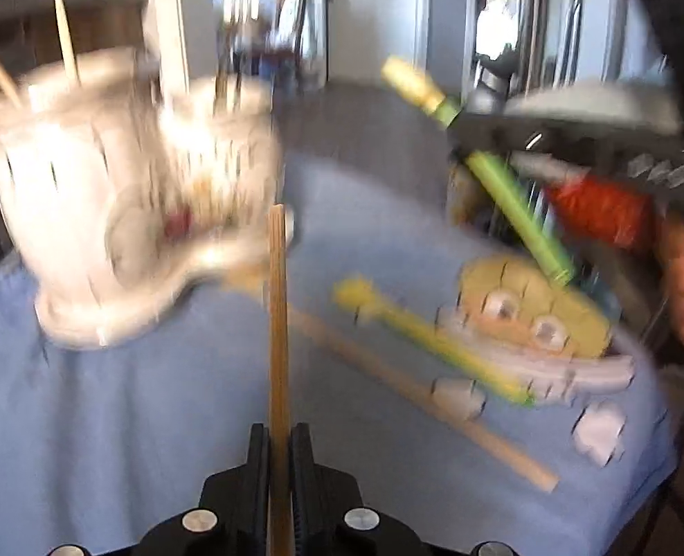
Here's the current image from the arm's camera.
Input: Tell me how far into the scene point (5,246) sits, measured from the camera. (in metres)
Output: 0.505
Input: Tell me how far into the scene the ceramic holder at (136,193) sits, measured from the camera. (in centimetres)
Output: 18.3
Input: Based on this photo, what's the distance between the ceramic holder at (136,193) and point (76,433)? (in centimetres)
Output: 12.1
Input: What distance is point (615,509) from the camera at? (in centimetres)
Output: 15.6
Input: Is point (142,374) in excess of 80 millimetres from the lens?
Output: Yes
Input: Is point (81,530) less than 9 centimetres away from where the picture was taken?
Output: No
